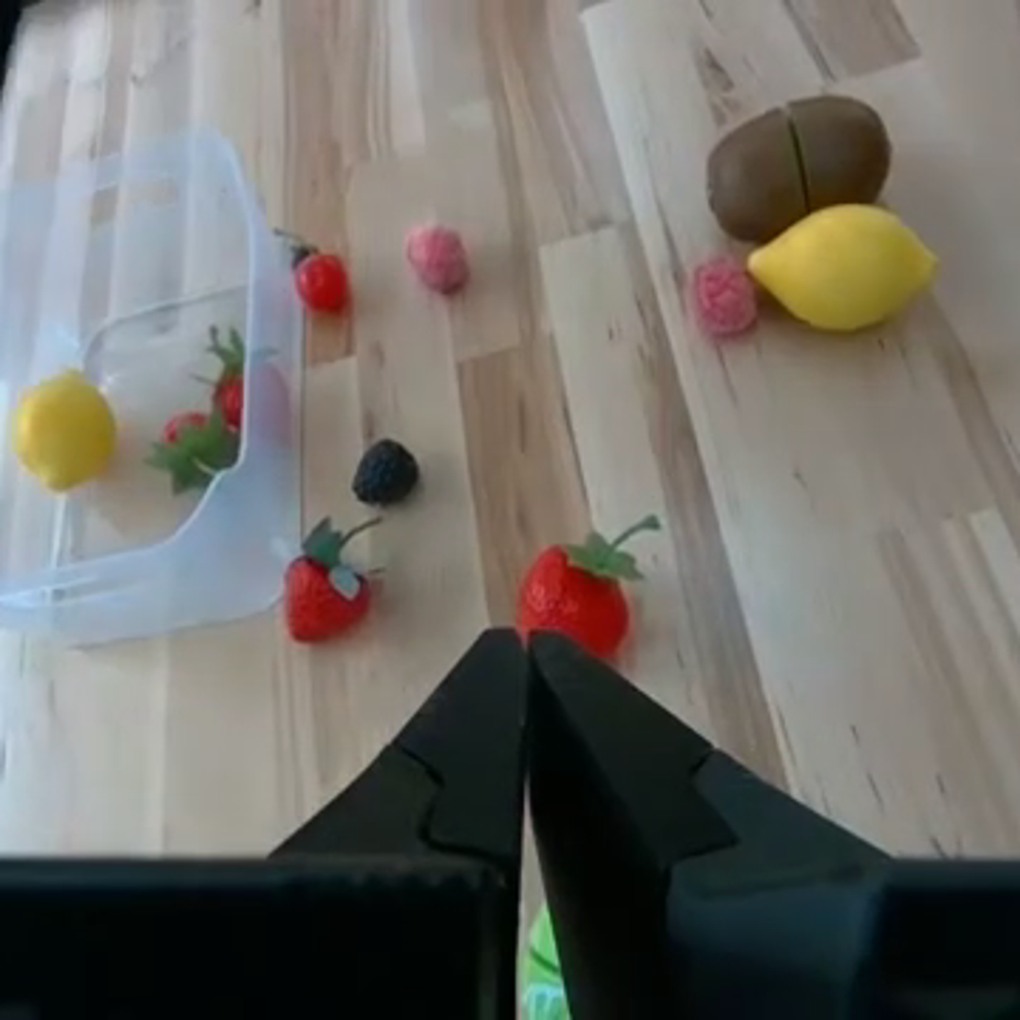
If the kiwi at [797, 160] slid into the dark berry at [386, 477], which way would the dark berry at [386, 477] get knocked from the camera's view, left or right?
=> left
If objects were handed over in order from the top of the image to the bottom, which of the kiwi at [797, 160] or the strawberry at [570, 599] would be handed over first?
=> the kiwi
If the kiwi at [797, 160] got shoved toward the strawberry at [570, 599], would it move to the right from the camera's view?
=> no
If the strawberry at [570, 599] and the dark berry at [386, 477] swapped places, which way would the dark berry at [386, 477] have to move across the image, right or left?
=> right
